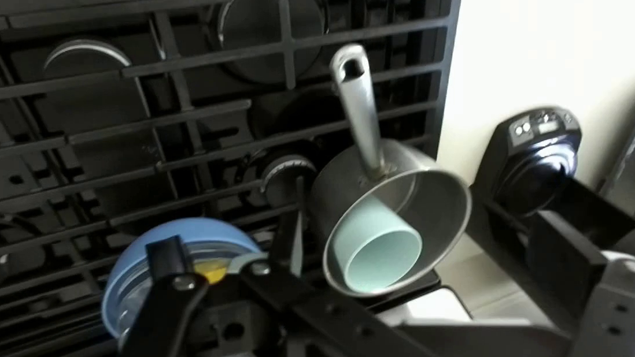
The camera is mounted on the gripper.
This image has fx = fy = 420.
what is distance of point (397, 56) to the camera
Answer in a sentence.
The depth of point (397, 56) is 19 inches.

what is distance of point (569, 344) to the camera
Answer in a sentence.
The depth of point (569, 344) is 3 inches.

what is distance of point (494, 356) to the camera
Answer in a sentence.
The depth of point (494, 356) is 3 inches.

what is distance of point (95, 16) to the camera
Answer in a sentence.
The depth of point (95, 16) is 13 inches.

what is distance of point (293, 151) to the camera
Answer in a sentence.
The depth of point (293, 151) is 20 inches.

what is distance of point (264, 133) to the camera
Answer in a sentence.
The depth of point (264, 133) is 19 inches.

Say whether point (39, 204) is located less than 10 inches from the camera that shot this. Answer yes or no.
No.

